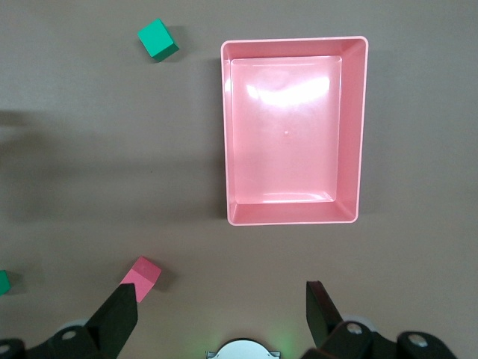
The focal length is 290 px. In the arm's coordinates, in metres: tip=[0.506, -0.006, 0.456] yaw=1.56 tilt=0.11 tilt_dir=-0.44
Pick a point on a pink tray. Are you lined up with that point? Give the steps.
Pink tray: pixel (358, 134)
Spot straight below the gripper: (242, 162)
Gap right in the image ≈ 0.206 m
Gap up in the image ≈ 0.063 m
Image right, in the arm's axes = (cos(yaw), sin(yaw)) = (cos(1.56), sin(1.56)) = (0.011, 1.000)
Image up, in the arm's axes = (-sin(yaw), cos(yaw)) = (-1.000, 0.011)
Move = gap right × image right + gap up × image up = 0.206 × (0.011, 1.000) + 0.063 × (-1.000, 0.011) = (-0.061, 0.207) m
New position = tip + move = (0.506, -0.006) + (-0.061, 0.207) = (0.445, 0.201) m
Distance to move = √((-0.061)² + 0.207²) = 0.216 m
Lined up (within 0.02 m)? 0.216 ≥ 0.02, so no
